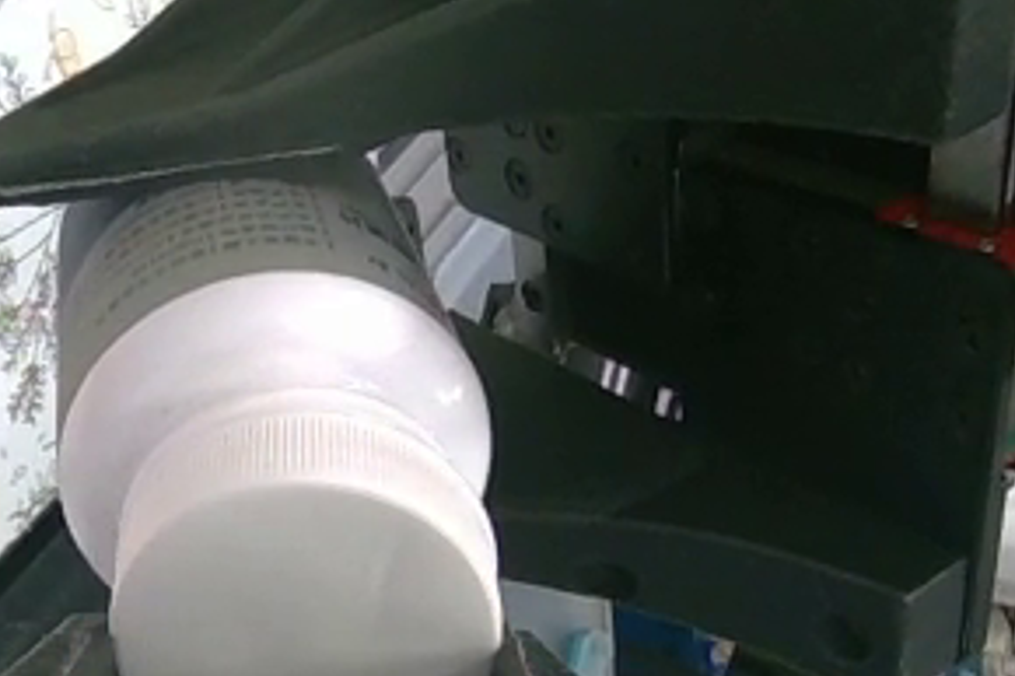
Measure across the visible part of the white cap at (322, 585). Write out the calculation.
Real span ≈ 3.7 cm
Endpoints: (110, 615), (495, 562)
Span in the image = sqrt((495 - 110)^2 + (615 - 562)^2) = 389 px
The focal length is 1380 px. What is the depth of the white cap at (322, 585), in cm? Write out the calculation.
Depth = focal length * real span / span in the image = 1380 * 3.7 / 389 = 13.1 cm
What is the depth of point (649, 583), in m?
0.189
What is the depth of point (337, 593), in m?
0.132
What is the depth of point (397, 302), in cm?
15.1
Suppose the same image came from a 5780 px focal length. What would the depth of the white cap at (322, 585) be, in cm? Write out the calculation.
Depth = focal length * real span / span in the image = 5780 * 3.7 / 389 = 55.0 cm
